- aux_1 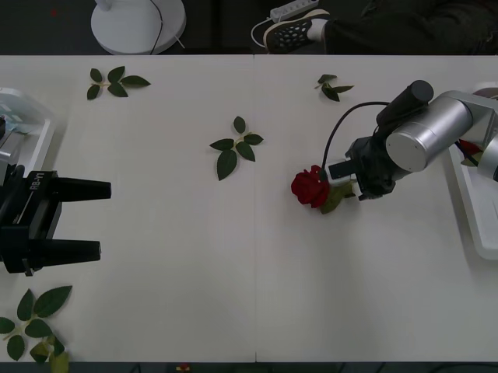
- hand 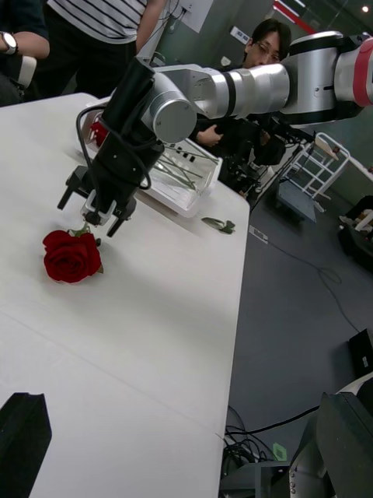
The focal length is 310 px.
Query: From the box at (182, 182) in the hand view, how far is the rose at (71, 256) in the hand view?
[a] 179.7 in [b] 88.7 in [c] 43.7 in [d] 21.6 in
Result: [d]
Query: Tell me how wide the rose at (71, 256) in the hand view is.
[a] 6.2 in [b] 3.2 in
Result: [b]
